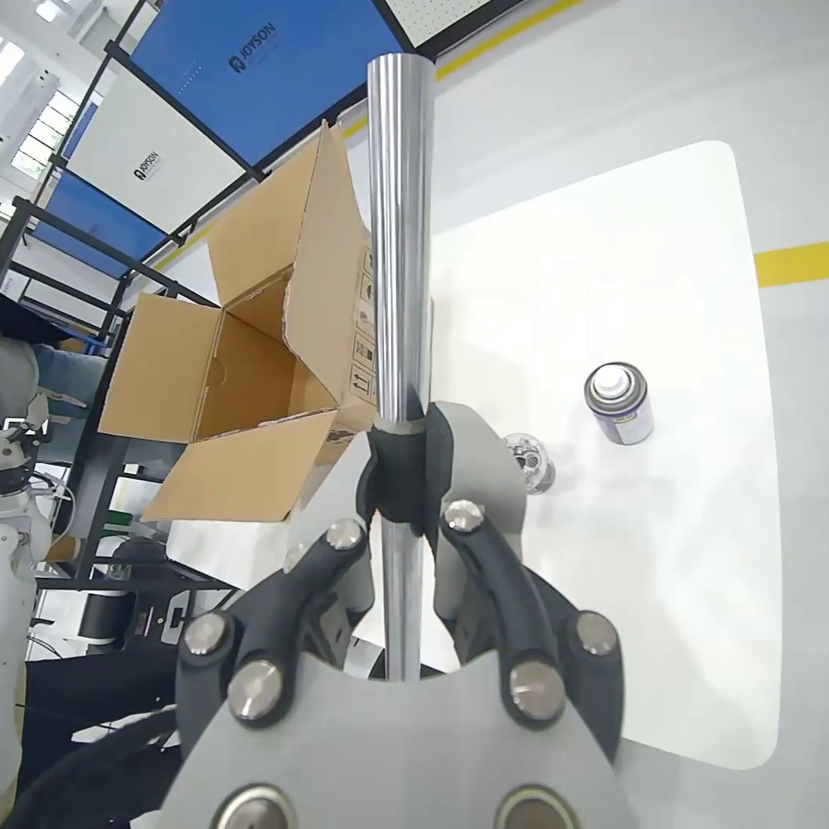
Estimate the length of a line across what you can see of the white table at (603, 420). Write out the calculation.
True size ≈ 58.7 cm
Endpoints: (576, 184), (642, 742)
Apparent size = √((642 − 576)² + (742 − 184)²) = 562 px
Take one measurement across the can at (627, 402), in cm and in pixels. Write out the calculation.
True size ≈ 4.3 cm
Endpoints: (590, 409), (649, 399)
Apparent size = √((649 − 590)² + (409 − 399)²) = 60 px
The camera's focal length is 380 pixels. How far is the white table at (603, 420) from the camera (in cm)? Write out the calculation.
Depth = focal length × true size ÷ apparent size = 380 × 58.7 ÷ 562 = 39.7 cm
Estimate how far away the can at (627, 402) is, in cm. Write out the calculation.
Depth = focal length × true size ÷ apparent size = 380 × 4.3 ÷ 60 = 27.2 cm
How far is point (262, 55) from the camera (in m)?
1.968
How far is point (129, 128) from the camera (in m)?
2.435
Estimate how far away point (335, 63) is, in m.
2.008
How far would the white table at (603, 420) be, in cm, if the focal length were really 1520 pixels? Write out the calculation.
Depth = focal length × true size ÷ apparent size = 1520 × 58.7 ÷ 562 = 158.8 cm
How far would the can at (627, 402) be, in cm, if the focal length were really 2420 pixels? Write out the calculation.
Depth = focal length × true size ÷ apparent size = 2420 × 4.3 ÷ 60 = 173.4 cm
